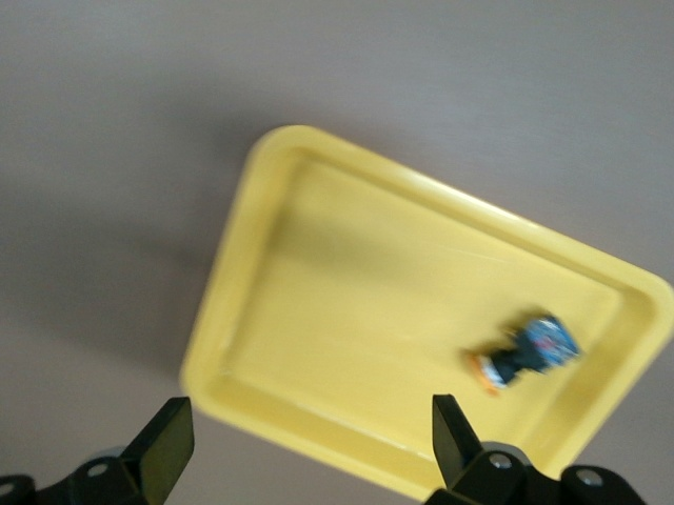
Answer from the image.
- the tray located at x=316, y=264 distance to camera: 336 mm.
- depth of the spot at pixel x=500, y=379: 334 mm.
- depth of the button located at x=522, y=356: 325 mm.
- 3D distance between the spot at pixel x=431, y=369 and the tray located at x=316, y=264: 137 mm.
